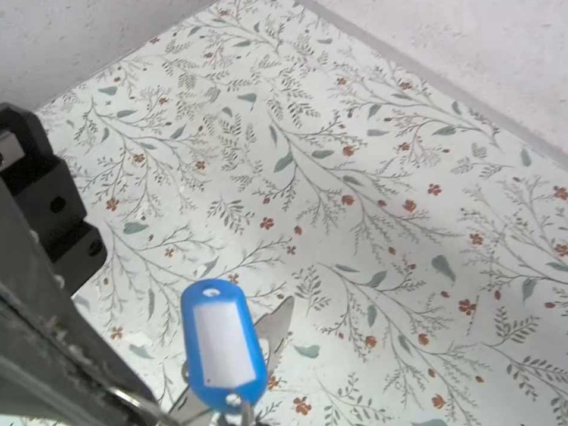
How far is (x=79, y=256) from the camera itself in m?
0.16

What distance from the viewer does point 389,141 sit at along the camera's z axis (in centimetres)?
55.7

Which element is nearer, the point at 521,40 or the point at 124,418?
the point at 124,418

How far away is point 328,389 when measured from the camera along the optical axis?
399 millimetres

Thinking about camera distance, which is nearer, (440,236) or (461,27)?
(440,236)

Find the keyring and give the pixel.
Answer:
(278, 328)

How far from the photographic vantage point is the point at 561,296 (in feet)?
1.47

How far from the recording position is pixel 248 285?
45.3 centimetres

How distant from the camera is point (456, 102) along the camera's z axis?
23.31 inches

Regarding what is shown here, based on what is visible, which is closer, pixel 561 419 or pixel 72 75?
pixel 561 419

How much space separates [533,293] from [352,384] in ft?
0.72

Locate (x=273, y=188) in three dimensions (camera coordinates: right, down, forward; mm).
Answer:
(-16, -30, 520)

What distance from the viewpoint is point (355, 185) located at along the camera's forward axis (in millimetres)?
522

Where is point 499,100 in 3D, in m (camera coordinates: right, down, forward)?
(0.299, -0.147, 0.591)

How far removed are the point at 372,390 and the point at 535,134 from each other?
393 mm

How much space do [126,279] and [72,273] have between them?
32.0 centimetres

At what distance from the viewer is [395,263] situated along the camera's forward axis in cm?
46.7

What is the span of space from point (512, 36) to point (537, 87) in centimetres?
7.1
